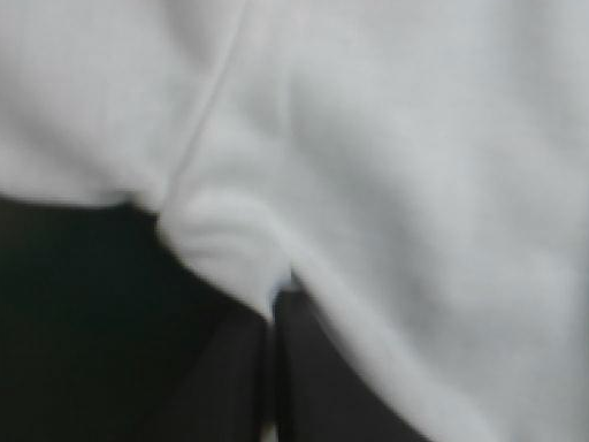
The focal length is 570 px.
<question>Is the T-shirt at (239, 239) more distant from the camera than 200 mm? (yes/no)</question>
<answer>No.</answer>
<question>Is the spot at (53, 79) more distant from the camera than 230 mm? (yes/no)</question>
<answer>No.</answer>
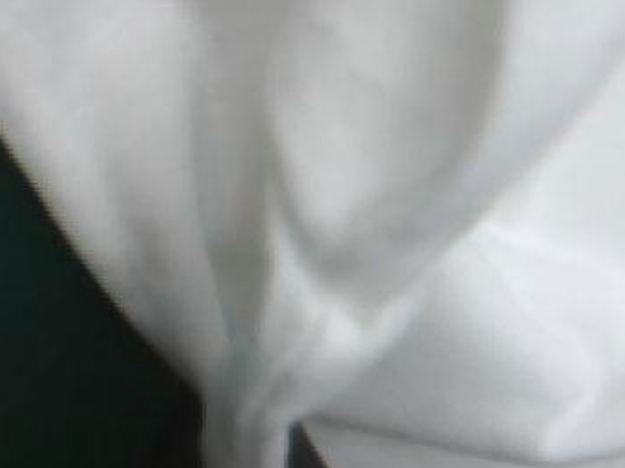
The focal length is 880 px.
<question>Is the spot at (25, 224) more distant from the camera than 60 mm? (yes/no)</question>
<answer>Yes.</answer>
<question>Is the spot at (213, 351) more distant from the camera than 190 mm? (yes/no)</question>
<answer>No.</answer>
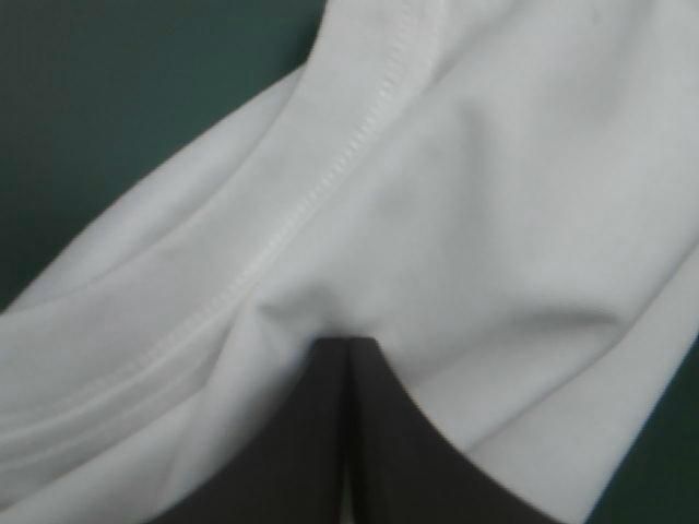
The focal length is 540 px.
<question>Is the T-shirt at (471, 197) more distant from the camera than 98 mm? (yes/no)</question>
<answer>Yes.</answer>
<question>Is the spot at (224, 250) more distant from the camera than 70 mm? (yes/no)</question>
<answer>Yes.</answer>
